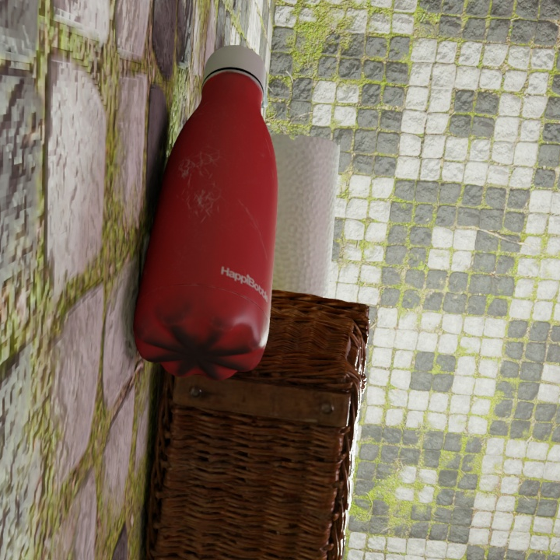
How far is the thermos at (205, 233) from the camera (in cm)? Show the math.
Opposite edges: (230, 46), (196, 375)
True size across the line of sight ~ 20.5 cm
Size in the image = sqrt((230 - 196)**2 + (375 - 46)**2) = 331 px
Focal length ~ 710 px
Distance = focal length * true size / size in the image = 710 * 20.5 / 331 = 44.0 cm
